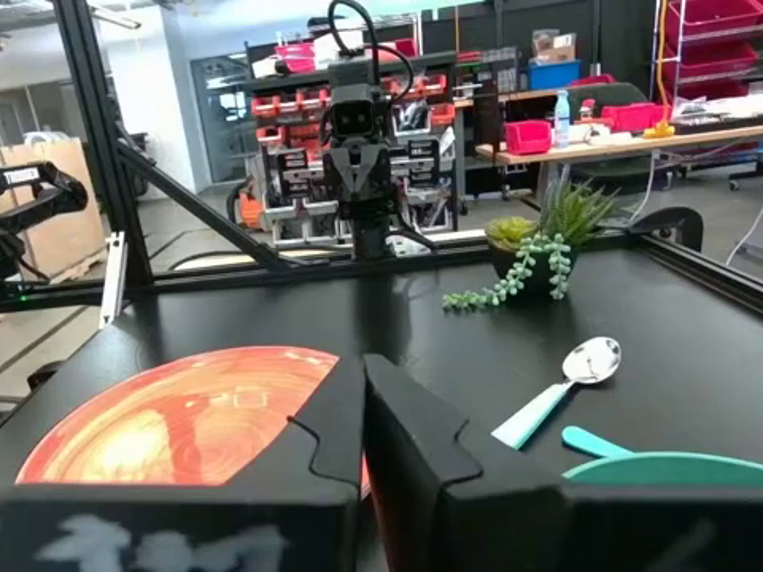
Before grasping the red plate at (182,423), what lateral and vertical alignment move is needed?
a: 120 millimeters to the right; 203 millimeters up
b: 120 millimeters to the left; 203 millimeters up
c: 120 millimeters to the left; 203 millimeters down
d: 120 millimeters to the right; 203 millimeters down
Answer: c
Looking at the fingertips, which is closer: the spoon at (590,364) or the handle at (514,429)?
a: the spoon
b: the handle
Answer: b
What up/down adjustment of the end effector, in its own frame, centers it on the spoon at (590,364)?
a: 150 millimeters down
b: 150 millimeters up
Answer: a
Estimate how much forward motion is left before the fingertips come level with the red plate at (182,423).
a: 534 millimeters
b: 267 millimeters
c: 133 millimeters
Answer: b
